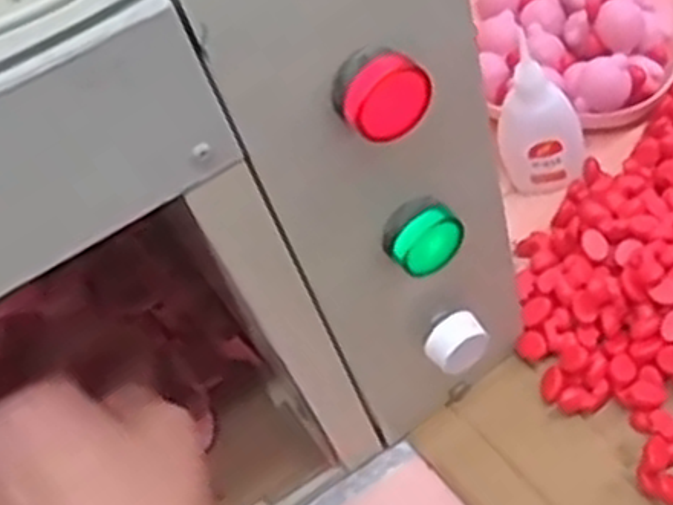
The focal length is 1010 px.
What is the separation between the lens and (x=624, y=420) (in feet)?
1.52

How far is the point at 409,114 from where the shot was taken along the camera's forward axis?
0.32 m

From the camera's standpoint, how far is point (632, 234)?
1.601ft

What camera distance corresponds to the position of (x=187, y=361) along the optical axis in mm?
499

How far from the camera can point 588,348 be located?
0.47m

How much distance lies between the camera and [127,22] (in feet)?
0.89

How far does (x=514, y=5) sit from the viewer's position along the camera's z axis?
2.059 feet

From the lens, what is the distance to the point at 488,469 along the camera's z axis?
0.47 m

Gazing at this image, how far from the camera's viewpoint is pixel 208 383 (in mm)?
499
